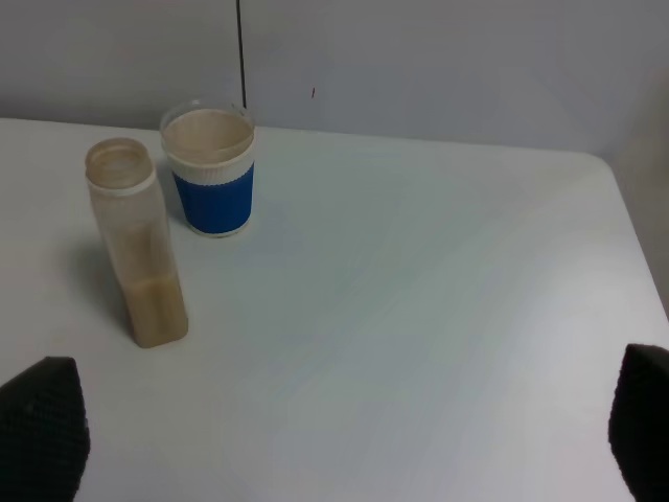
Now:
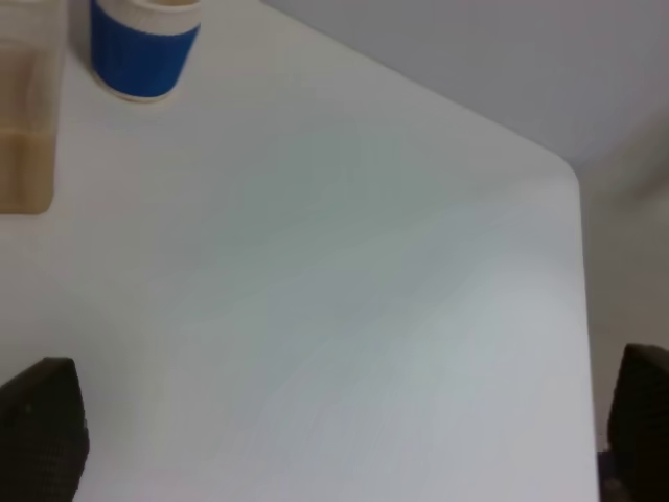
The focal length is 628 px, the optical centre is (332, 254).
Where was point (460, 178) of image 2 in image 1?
[498, 202]
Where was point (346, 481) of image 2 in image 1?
[467, 464]
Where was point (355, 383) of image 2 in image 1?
[453, 388]
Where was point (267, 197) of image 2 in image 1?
[340, 270]
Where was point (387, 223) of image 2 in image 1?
[444, 258]
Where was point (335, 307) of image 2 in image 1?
[419, 336]
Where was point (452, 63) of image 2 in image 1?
[459, 116]
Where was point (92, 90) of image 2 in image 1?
[194, 239]
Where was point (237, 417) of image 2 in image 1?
[365, 437]
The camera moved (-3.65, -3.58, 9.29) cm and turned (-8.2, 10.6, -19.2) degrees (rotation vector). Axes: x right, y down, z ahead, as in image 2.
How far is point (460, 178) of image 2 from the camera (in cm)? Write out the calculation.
In image 1: (498, 202)
Lens distortion: small
With the camera's turn undone = (498, 202) rotated by (8.2, -10.6, 19.2) degrees = (404, 153)
Disparity in x = 404 - 460 = -56 px
Pixels from centre = 404 - 332 = 72 px
Depth = (focal length * move right - pixels from centre * move ahead) / disparity = (628 * (-3.65) - 72 * 9.29) / (-56) = (-2292.2 - 668.88) / (-56) = -2961.08 / (-56) = 52.9 cm
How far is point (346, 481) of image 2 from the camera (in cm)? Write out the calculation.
In image 1: (467, 464)
Lens distortion: small
With the camera's turn undone = (467, 464) rotated by (8.2, -10.6, 19.2) degrees = (290, 379)
Disparity in y = 379 - 481 = -102 px
Pixels from centre = 379 - 254 = 125 px
Depth = (focal length * move down - pixels from centre * move ahead) / disparity = (628 * (-3.58) - 125 * 9.29) / (-102) = (-2248.24 - 1161.25) / (-102) = -3409.49 / (-102) = 33.4 cm
